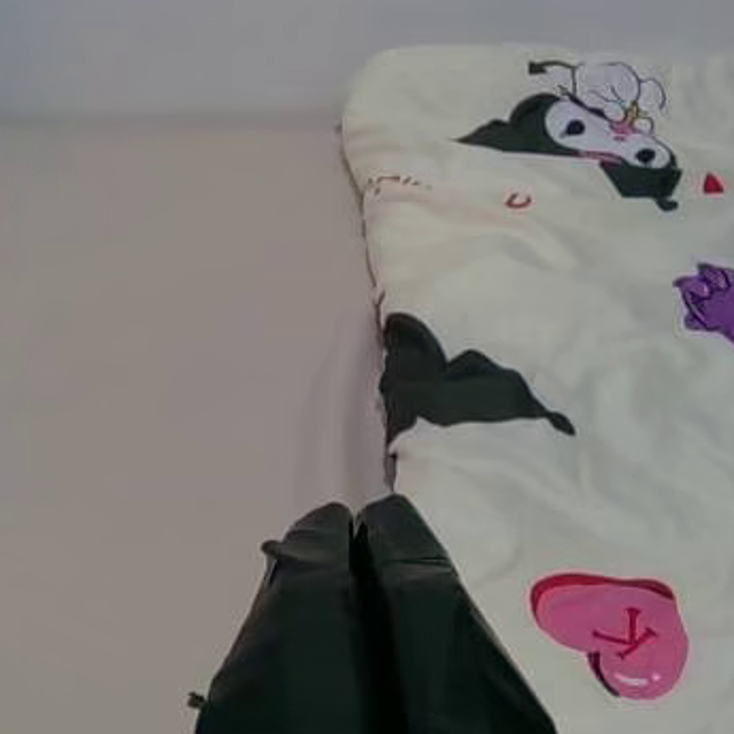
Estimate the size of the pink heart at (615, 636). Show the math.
Real size ≈ 6.4 cm
Edge pixels: (544, 630), (688, 643)
Size in the image = √((688 - 544)² + (643 - 630)²) = 145 px
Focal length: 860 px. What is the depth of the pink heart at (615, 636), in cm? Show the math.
Depth = focal length · real size / size in the image = 860 · 6.4 / 145 = 38.0 cm
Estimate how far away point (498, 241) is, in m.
0.632
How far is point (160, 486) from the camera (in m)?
0.530
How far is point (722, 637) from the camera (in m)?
0.385
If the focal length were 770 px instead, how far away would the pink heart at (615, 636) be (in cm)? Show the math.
Depth = focal length · real size / size in the image = 770 · 6.4 / 145 = 34.0 cm
